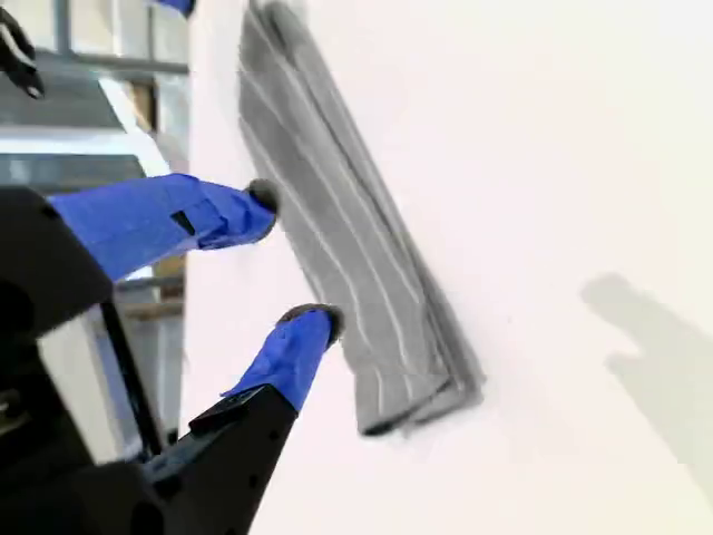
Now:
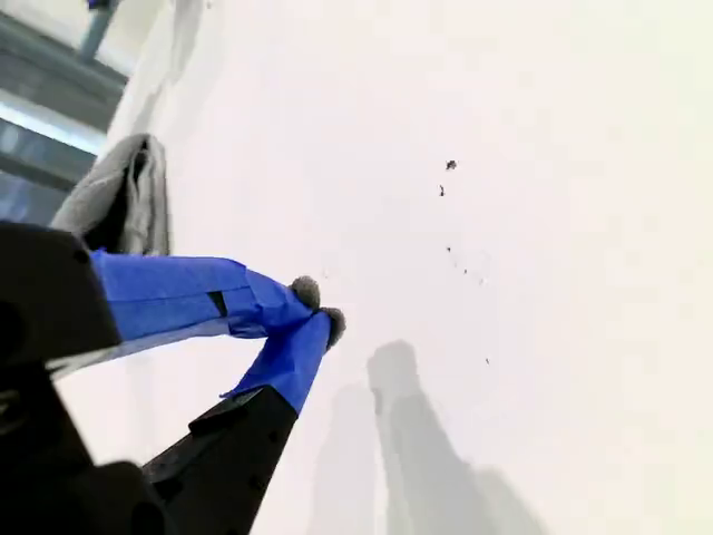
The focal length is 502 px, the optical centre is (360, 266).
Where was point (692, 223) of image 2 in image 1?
out of view
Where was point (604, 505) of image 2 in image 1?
out of view
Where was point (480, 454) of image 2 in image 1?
out of view
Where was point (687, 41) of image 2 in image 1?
out of view
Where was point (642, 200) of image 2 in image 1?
out of view
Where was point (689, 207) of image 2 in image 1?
out of view
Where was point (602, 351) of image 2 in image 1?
out of view
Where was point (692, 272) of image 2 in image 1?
out of view
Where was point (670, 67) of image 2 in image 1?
out of view
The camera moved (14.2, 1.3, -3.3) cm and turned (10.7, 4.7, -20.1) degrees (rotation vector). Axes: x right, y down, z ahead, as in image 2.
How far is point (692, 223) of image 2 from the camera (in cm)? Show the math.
In image 1: out of view, so can't triangulate
Depth by eye ~ 9.8 cm
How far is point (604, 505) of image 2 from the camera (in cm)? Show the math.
In image 1: out of view, so can't triangulate
Depth by eye ~ 9.7 cm
